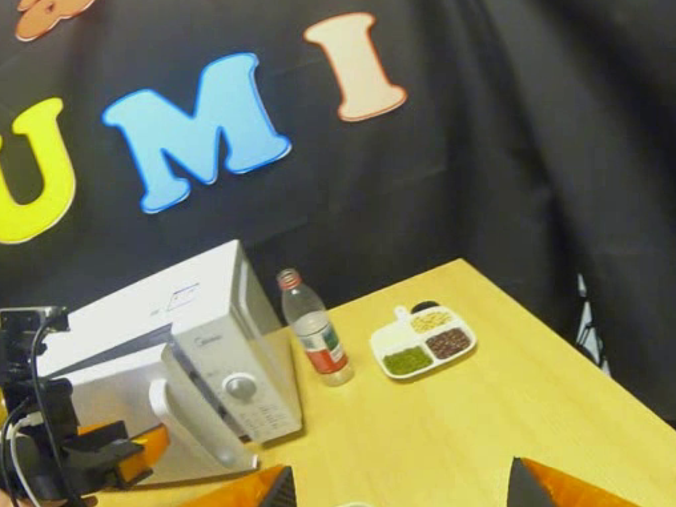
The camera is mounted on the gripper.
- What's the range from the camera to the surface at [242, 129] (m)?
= 0.841
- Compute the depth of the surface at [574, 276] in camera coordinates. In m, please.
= 0.897
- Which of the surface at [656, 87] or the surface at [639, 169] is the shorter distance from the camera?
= surface at [656, 87]
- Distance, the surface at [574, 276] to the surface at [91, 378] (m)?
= 0.991
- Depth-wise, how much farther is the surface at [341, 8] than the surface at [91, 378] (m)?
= 0.376
